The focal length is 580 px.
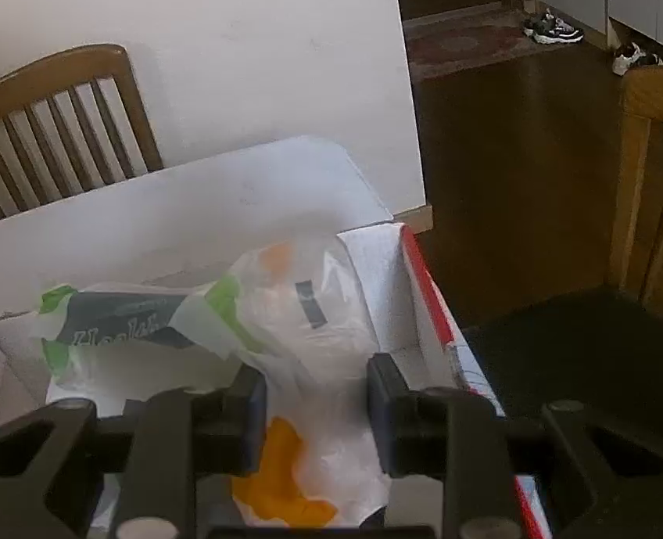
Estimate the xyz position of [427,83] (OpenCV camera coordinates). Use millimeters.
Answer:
(411, -789, 2372)

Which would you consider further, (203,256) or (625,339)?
(625,339)

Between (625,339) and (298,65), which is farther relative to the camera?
(298,65)

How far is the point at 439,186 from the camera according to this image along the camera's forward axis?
5.987 ft

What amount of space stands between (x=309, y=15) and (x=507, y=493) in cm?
128.1

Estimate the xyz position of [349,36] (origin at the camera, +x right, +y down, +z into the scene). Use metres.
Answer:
(0.043, -0.529, 1.253)

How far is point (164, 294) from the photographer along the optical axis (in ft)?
0.460

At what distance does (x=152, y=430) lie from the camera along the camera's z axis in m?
0.081

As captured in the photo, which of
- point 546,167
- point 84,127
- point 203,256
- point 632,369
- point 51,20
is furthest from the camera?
point 546,167

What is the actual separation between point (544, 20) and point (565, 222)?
4.604ft

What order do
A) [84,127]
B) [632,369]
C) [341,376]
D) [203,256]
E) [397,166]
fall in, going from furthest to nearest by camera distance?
1. [397,166]
2. [84,127]
3. [632,369]
4. [203,256]
5. [341,376]

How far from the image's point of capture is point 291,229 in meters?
0.528

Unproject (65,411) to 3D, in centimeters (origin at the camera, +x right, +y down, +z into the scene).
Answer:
(-4.4, 2.4, 8.7)

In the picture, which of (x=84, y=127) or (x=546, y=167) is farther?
(x=546, y=167)

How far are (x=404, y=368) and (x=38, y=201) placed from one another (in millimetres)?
1138

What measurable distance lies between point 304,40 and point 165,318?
1.217 meters

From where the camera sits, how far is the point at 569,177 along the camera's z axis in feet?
5.716

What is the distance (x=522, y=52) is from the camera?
2.439m

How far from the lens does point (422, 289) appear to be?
0.298m

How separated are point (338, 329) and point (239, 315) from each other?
0.023 meters

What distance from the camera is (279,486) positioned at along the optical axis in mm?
126

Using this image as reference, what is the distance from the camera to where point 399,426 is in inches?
3.94

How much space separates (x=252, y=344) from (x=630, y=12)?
2.507m
